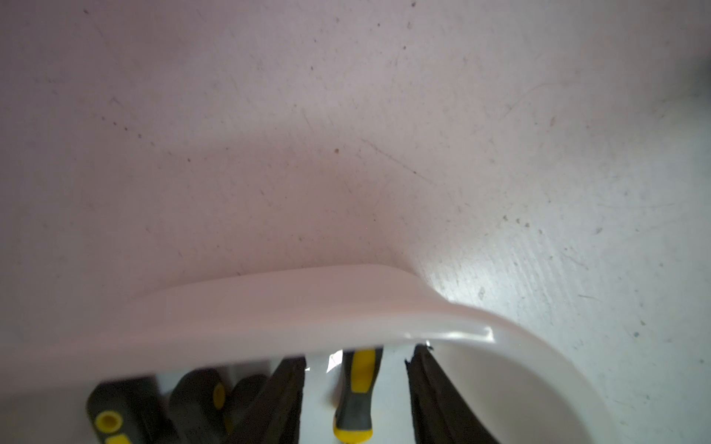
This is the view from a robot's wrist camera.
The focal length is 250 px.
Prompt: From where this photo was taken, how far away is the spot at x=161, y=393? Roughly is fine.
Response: Approx. 10 centimeters

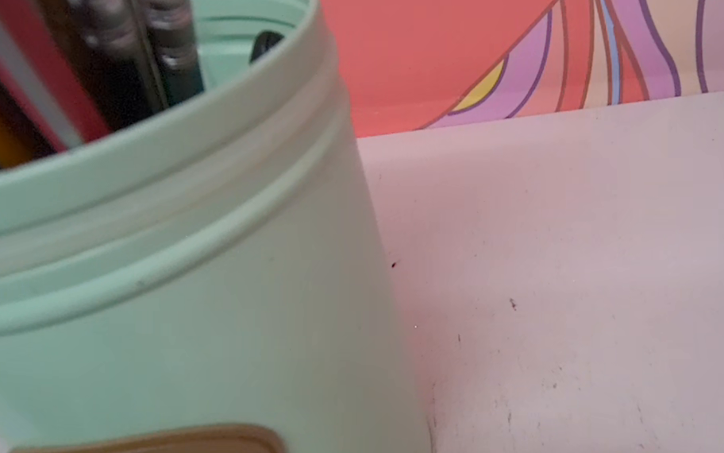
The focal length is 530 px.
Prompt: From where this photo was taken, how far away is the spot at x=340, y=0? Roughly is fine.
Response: Approx. 41 centimeters

